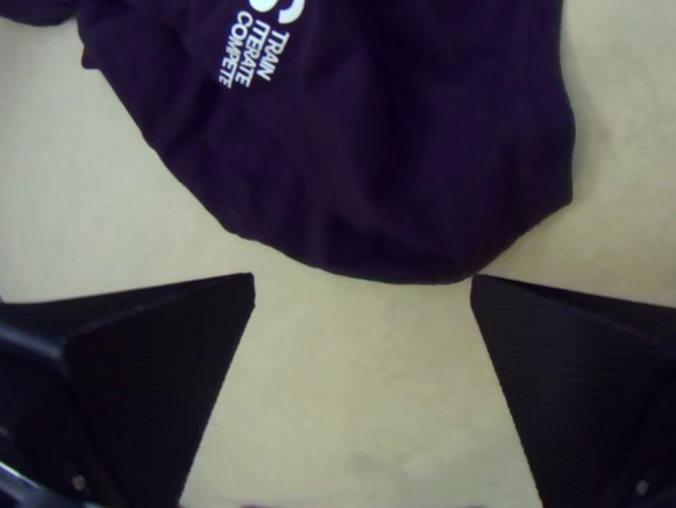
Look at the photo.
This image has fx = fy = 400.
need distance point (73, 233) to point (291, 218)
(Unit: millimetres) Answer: 193 mm
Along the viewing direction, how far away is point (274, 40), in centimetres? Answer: 14.1 cm
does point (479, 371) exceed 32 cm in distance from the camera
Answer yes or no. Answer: no
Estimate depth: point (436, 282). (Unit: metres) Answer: 0.170 m
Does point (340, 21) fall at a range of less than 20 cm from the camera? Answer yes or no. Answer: yes
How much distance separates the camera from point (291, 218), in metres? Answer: 0.182 m
